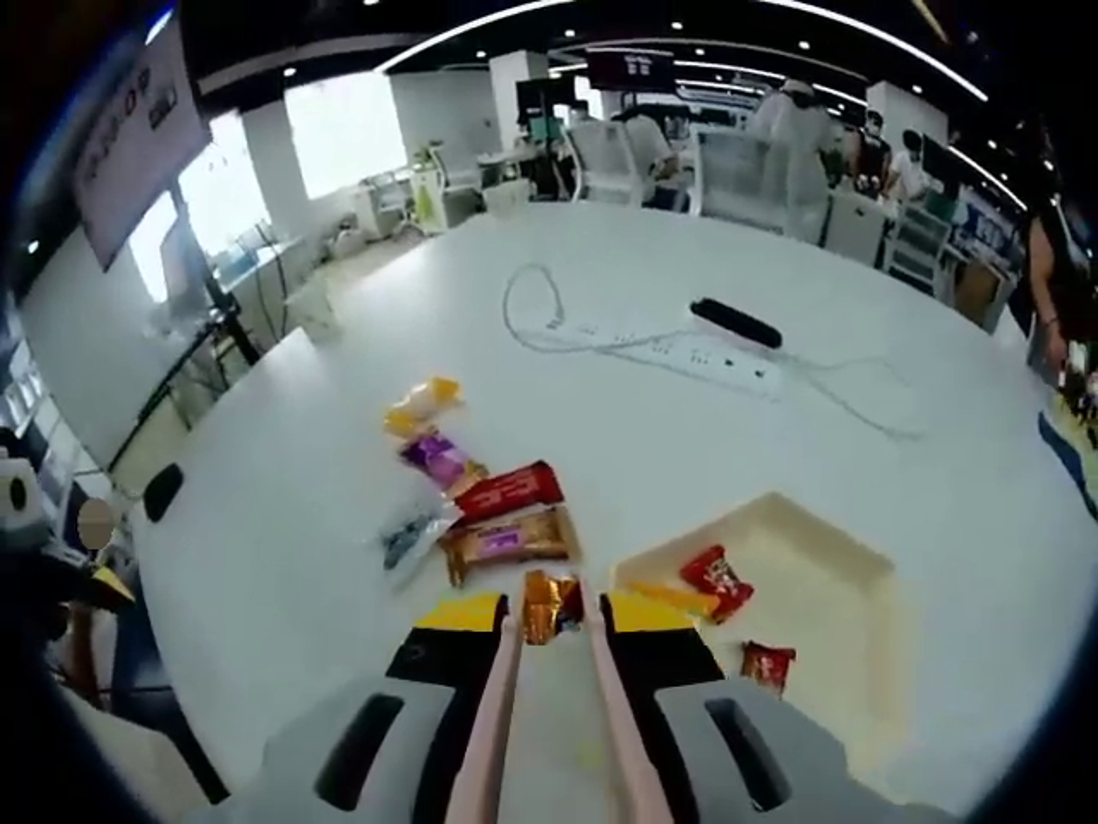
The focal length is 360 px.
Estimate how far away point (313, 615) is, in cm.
20.1
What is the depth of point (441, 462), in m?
0.263
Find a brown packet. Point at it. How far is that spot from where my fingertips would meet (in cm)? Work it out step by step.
Where the fingertips would meet: at (585, 573), depth ≈ 12.8 cm
Brown packet: at (539, 536), depth ≈ 22.2 cm
Ahead = object depth − fingertip depth = 22.2 − 12.8 = 9.4 cm
Right of the fingertips ≈ -2.1 cm
Down from the fingertips ≈ 1.5 cm
Distance = √(ahead² + right² + down²) = √(9.4² + (-2.1)² + 1.5²) = 9.7 cm
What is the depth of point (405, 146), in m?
3.671
